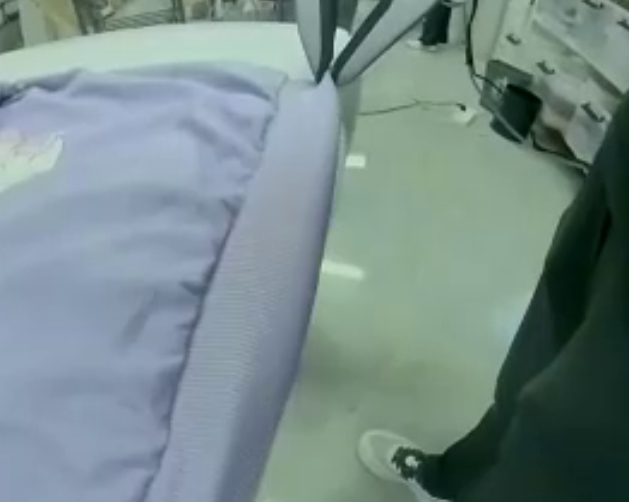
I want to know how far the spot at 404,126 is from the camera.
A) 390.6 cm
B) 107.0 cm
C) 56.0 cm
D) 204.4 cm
D
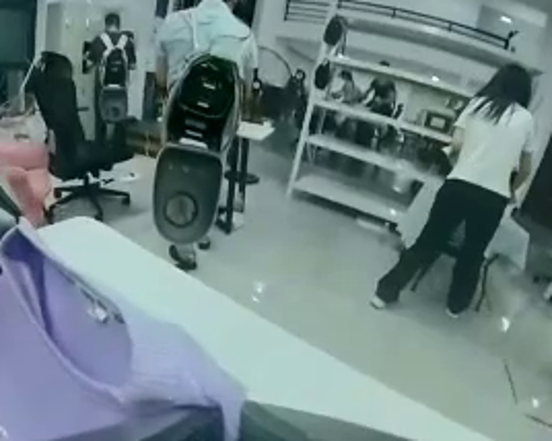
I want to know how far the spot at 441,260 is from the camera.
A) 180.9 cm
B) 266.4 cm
B
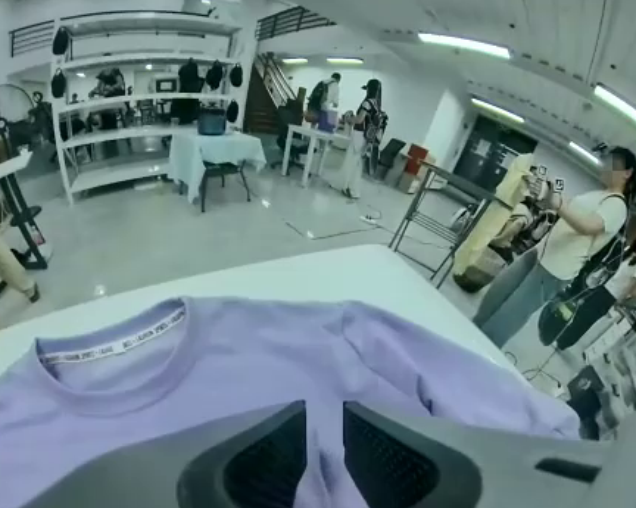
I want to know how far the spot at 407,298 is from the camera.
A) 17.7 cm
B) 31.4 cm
B
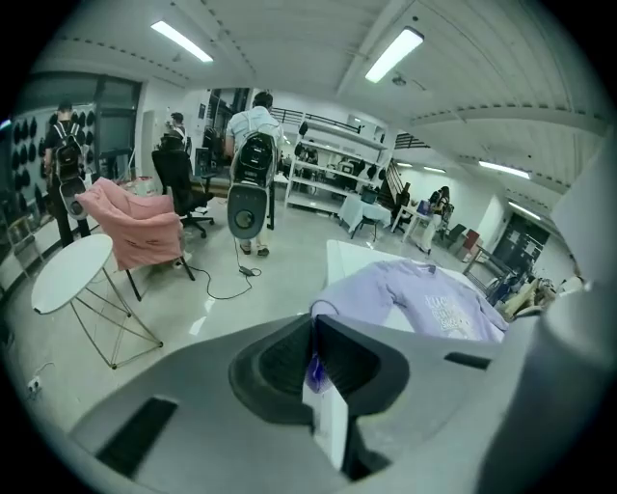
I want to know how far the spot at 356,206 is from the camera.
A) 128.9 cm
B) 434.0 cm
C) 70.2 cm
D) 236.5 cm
D
